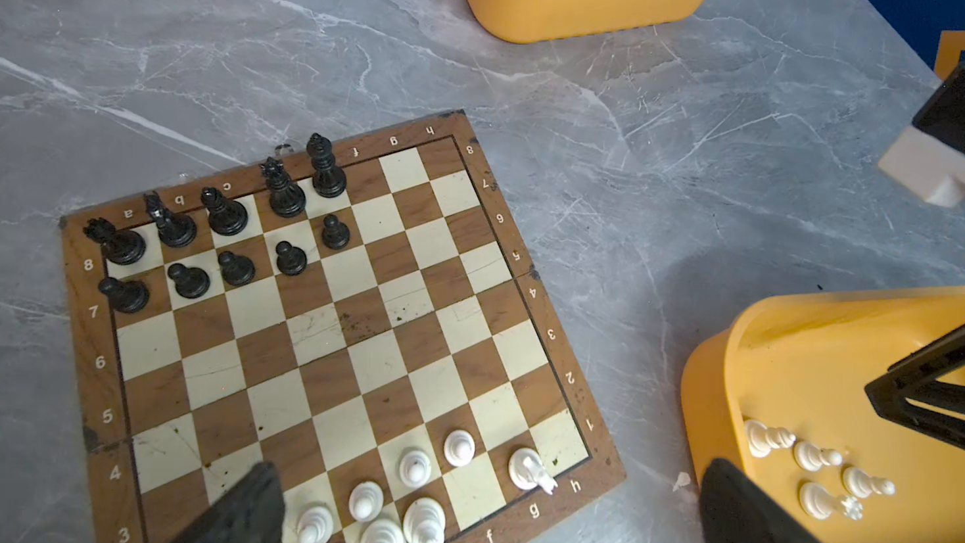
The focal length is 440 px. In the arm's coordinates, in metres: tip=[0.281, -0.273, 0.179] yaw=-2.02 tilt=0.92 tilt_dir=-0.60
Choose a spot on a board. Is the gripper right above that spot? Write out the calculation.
Board: at (357, 339)
Where the gripper would land: (435, 470)
Error right in the picture ≈ -0.045 m
Error up in the picture ≈ 0.061 m
Picture right, in the arm's axes = (cos(yaw), sin(yaw)) = (cos(-2.02), sin(-2.02)) = (-0.434, -0.901)
Picture up, in the arm's axes = (-sin(yaw), cos(yaw)) = (0.901, -0.434)
Move = error right * picture right + error up * picture up = -0.045 * (-0.434, -0.901) + 0.061 * (0.901, -0.434) = (0.074, 0.014) m
Target = tip + move = (0.281, -0.273) + (0.074, 0.014) = (0.355, -0.259) m
Length of the move = sqrt(0.074^2 + 0.014^2) = 0.075 m
Lined up (within 0.02 m)? 0.075 >= 0.02, so no
